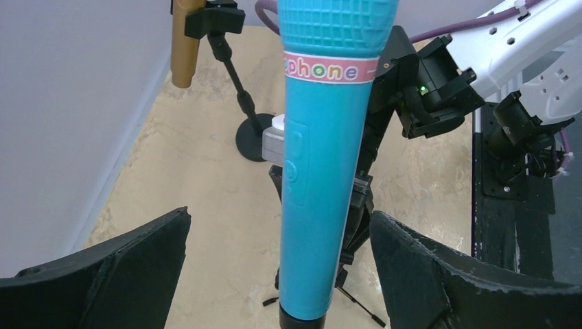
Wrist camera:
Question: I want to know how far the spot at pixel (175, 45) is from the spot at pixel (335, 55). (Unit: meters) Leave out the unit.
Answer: 0.302

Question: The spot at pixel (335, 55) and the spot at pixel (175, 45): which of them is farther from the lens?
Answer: spot at pixel (175, 45)

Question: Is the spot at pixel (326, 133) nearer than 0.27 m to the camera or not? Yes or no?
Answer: yes

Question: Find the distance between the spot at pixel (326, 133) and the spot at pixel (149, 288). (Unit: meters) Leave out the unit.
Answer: 0.089

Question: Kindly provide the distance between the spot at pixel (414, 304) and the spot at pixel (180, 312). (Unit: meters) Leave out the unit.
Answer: 0.515

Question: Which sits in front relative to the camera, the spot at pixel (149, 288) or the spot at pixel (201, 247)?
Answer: spot at pixel (149, 288)

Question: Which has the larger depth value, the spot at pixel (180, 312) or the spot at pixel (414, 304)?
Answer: spot at pixel (180, 312)

